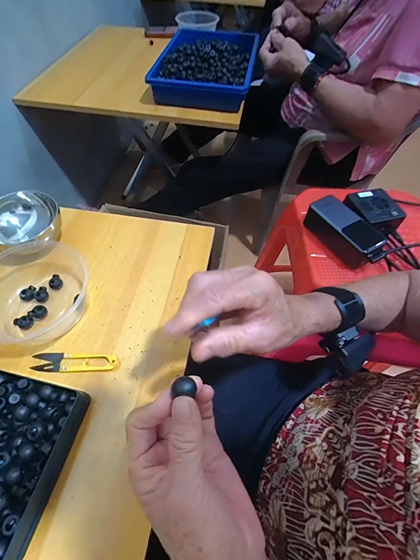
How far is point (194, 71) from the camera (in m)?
0.704
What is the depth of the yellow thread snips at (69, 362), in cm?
33.0
